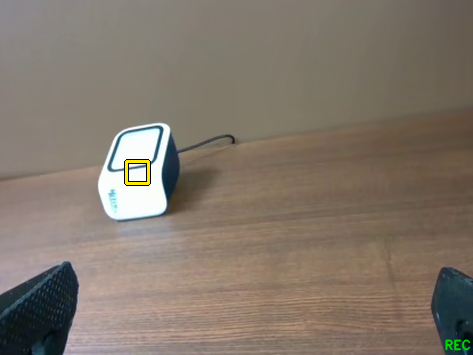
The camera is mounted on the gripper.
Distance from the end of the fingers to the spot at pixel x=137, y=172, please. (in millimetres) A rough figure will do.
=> 409
